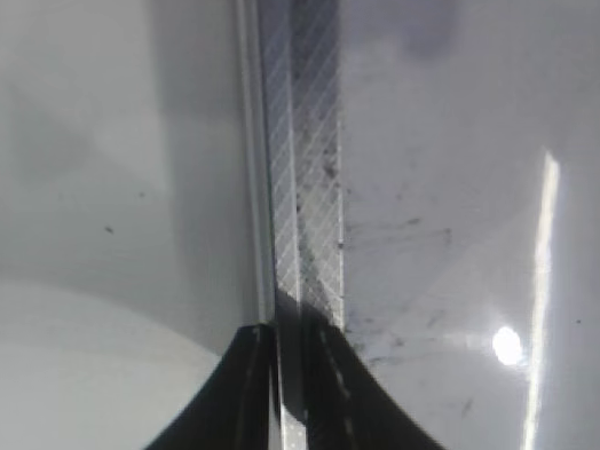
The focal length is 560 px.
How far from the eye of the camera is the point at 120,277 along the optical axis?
0.112 metres

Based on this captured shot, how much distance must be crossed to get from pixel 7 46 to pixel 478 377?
12.2 cm

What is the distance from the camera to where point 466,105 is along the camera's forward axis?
114 mm

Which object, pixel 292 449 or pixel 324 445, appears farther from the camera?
pixel 292 449

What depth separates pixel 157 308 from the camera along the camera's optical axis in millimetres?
116

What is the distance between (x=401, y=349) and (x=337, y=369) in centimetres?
3.6

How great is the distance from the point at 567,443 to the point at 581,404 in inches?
0.48

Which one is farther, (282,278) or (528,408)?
(528,408)

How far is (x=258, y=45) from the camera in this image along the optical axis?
0.099 metres

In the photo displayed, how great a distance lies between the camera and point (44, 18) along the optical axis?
0.093m

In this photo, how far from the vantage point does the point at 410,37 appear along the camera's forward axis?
10.6 cm

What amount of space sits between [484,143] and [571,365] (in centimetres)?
6.7

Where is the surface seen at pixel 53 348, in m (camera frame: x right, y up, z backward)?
(-0.049, -0.025, -0.112)

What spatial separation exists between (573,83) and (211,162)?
7.6cm

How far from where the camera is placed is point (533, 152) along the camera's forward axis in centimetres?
12.2

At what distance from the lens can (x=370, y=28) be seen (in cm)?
10.3

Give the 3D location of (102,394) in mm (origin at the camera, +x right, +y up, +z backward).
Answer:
(-42, -36, -118)

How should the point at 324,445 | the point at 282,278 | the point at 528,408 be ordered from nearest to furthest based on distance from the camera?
the point at 324,445, the point at 282,278, the point at 528,408

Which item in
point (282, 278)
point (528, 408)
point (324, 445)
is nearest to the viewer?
point (324, 445)

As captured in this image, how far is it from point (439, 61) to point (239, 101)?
0.039 meters

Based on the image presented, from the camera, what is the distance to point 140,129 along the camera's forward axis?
0.340 feet

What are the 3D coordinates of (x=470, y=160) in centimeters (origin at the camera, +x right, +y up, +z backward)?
(3.5, 1.3, -11.8)

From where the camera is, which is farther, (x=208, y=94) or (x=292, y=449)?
(x=292, y=449)
